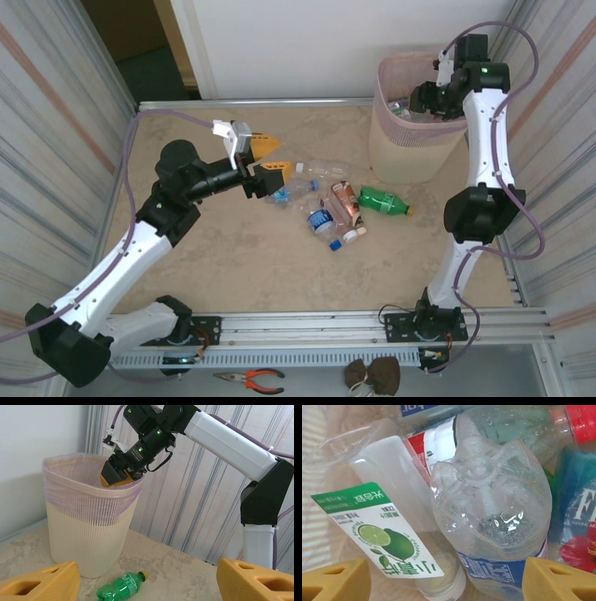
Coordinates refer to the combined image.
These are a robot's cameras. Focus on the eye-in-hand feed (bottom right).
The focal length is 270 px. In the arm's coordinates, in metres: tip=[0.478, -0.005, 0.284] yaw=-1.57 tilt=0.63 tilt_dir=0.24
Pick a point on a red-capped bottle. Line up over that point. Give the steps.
Red-capped bottle: at (535, 423)
Going straight down, the gripper lands at: (464, 549)
Error right in the image ≈ 0.043 m
Error up in the image ≈ 0.076 m
Image right, in the arm's axes = (cos(yaw), sin(yaw)) = (cos(-1.57), sin(-1.57)) = (0.001, -1.000)
Image up, in the arm's axes = (-sin(yaw), cos(yaw)) = (1.000, 0.001)
Move = error right × image right + error up × image up = 0.043 × (0.001, -1.000) + 0.076 × (1.000, 0.001) = (0.076, -0.043) m
Goal = tip + move = (0.478, -0.005) + (0.076, -0.043) = (0.554, -0.048) m
Length of the move = √(0.076² + (-0.043)²) = 0.087 m
Lined up to begin with (within 0.02 m)? 0.087 ≥ 0.02, so no
